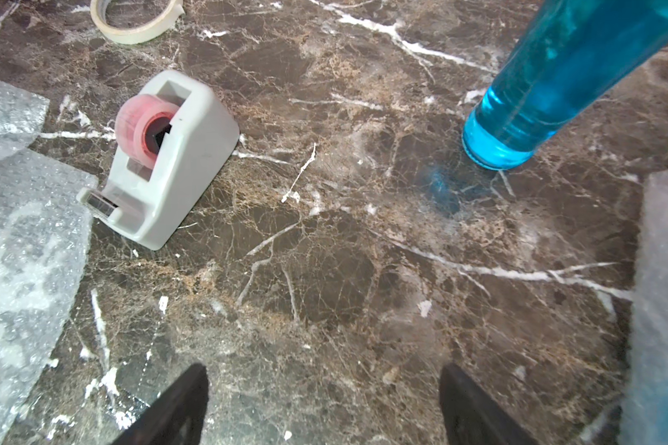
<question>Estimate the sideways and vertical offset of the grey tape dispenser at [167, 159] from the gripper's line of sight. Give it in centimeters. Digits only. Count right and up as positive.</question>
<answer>[-11.0, +3.5]</answer>
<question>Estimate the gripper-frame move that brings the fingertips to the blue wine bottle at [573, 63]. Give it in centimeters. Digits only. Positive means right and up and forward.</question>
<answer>[+11.9, +9.0, +8.9]</answer>
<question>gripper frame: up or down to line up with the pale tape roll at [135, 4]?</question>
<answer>up</answer>
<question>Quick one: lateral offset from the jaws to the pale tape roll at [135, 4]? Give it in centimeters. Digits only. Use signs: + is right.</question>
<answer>-19.9</answer>
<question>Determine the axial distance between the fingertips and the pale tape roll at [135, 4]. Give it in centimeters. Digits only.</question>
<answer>29.4</answer>
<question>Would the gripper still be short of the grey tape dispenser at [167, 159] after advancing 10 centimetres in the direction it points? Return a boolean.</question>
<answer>True</answer>
